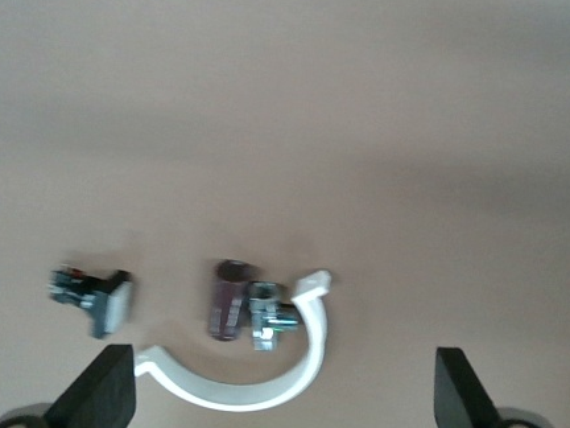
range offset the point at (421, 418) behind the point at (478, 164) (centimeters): 12
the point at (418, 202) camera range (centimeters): 38
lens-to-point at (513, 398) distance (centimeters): 45
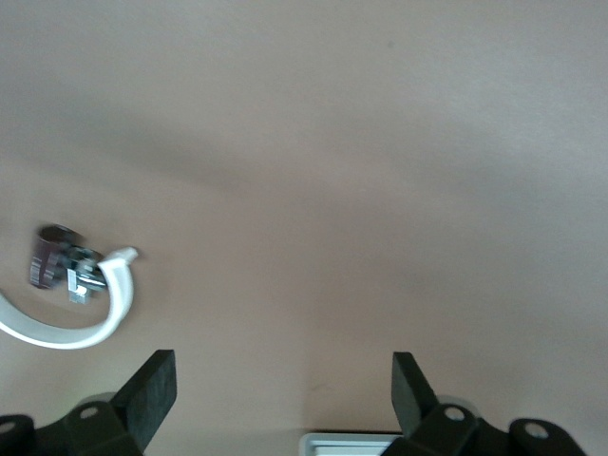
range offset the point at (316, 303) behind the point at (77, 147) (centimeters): 7
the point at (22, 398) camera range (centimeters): 47
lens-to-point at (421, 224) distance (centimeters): 36
